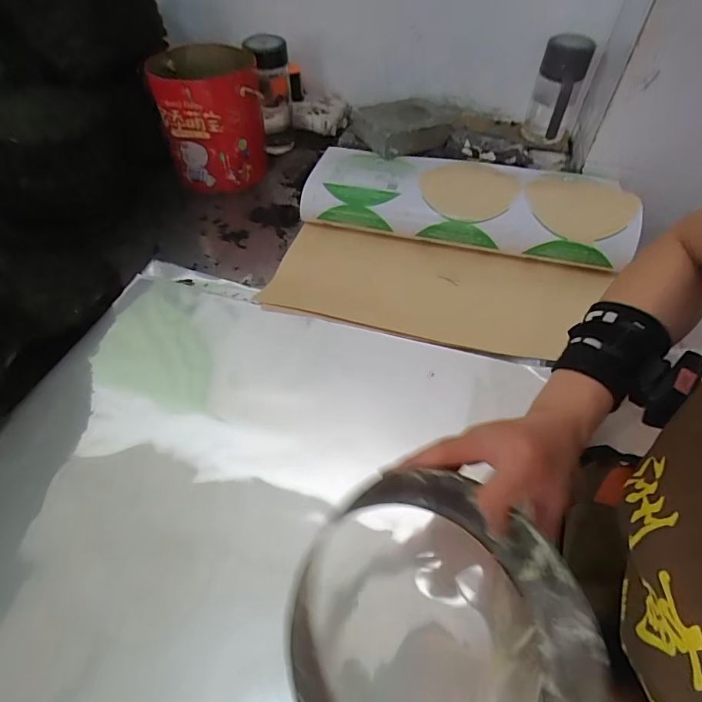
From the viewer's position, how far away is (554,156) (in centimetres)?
80.7

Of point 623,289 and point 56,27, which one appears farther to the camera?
point 56,27

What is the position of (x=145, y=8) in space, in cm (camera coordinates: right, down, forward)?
(-31.9, -53.2, 69.7)

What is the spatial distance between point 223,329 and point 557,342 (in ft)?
1.57

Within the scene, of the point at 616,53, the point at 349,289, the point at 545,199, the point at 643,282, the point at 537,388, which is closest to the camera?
the point at 643,282

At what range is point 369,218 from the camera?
711 millimetres

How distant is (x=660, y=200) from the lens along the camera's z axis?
0.76 metres

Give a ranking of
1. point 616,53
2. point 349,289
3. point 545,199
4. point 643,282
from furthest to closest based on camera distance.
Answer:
point 616,53 → point 545,199 → point 349,289 → point 643,282

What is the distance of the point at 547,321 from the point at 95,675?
0.66 m

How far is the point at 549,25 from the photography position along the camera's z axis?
2.370 ft

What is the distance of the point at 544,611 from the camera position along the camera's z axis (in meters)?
0.31

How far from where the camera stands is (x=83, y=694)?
35.5cm

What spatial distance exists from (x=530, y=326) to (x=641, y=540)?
1.467 feet

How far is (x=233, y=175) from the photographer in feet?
2.56

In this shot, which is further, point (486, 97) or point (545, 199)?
point (486, 97)

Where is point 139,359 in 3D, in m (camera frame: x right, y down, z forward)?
(-0.265, 0.010, 0.564)

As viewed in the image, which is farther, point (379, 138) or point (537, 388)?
point (379, 138)

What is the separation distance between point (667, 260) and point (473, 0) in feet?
1.29

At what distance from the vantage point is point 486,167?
2.479 feet

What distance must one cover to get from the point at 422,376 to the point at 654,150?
0.56m

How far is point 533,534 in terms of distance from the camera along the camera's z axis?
1.012 ft

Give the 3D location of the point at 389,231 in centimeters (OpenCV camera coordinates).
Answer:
(6.1, -18.8, 70.7)

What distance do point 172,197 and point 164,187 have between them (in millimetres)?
23
